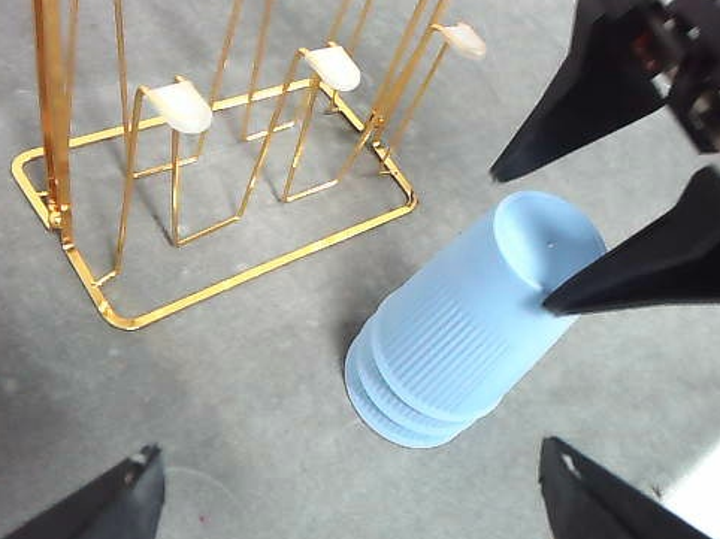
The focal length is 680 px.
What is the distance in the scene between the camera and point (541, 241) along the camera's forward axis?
0.29m

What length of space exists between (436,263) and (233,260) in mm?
154

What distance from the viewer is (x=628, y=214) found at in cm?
57.7

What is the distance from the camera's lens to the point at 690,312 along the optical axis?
53.8 cm

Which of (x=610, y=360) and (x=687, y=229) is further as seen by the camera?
(x=610, y=360)

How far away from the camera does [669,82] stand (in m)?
0.25

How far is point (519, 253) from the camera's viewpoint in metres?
0.28

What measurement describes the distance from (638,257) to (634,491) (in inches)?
6.27

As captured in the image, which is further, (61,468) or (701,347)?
(701,347)

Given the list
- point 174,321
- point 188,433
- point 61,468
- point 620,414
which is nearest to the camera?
point 61,468

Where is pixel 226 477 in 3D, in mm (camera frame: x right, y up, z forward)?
(-70, -109, 351)

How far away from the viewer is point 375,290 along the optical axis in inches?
17.68

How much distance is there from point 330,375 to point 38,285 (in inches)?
6.75

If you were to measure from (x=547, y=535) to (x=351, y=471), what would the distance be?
0.12 metres

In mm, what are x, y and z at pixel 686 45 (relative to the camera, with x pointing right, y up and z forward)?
(113, 78, 242)

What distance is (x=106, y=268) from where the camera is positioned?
0.39 m

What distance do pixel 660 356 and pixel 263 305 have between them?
29.7 cm

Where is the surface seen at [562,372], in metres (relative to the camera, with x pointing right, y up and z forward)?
(0.138, -0.071, 0.464)

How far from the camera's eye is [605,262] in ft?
0.83

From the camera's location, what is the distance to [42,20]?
26.5 centimetres

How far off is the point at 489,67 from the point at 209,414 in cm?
41.7

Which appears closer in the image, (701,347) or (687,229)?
(687,229)

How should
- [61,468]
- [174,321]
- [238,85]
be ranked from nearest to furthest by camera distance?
[61,468], [174,321], [238,85]
